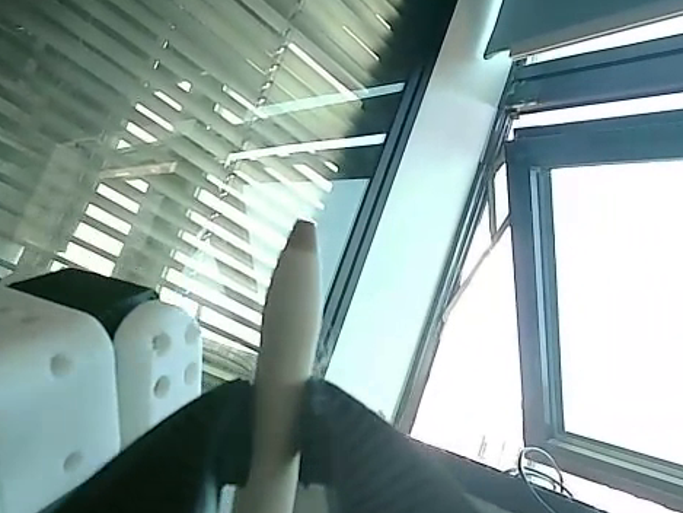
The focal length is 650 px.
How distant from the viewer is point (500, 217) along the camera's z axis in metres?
1.074

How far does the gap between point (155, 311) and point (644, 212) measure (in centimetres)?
90.7

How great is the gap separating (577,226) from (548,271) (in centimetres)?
9.0

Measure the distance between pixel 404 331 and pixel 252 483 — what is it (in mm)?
820

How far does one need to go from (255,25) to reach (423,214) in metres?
0.349

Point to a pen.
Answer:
(289, 328)

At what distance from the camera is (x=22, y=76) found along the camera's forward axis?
0.626 m

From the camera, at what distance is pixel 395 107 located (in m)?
0.934

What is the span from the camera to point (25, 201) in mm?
640

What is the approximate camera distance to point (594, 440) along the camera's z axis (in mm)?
1023

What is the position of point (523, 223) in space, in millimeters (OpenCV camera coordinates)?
(290, -52, 1061)

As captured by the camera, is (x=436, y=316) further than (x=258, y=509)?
Yes

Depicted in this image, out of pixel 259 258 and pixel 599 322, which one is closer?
pixel 259 258

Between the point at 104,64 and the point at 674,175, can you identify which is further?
the point at 674,175

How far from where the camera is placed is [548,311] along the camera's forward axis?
3.526ft

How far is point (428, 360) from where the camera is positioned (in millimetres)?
976

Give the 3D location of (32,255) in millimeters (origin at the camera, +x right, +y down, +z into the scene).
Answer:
(-309, -1, 648)

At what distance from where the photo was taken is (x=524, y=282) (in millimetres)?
1072
